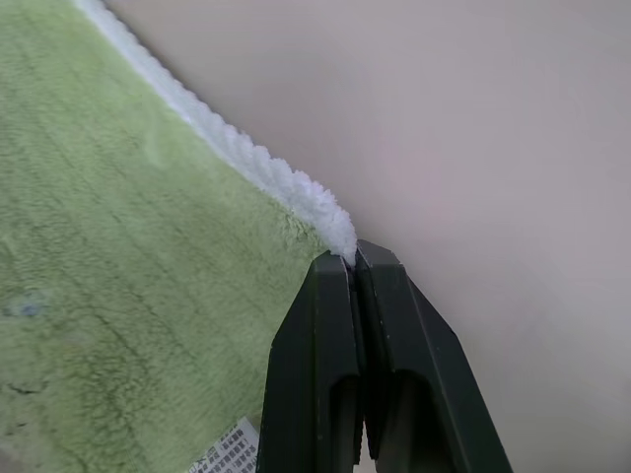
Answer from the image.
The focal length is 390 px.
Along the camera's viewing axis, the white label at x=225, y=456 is 87 millimetres out.
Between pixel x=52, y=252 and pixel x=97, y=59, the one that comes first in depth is pixel x=52, y=252.
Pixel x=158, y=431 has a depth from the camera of 88 millimetres.
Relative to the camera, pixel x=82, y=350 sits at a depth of 91 millimetres.
